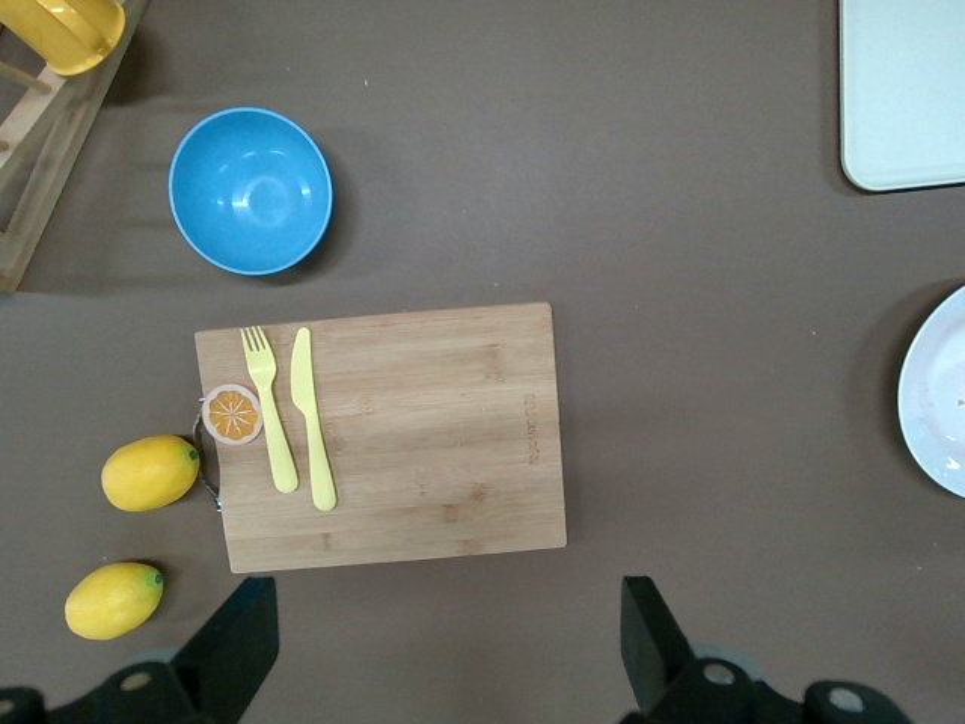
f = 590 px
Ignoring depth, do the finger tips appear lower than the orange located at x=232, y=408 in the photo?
yes

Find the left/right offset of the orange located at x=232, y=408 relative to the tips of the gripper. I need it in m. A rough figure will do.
left: 0.23 m

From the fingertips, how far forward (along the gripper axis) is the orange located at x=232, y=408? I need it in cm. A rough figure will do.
38 cm

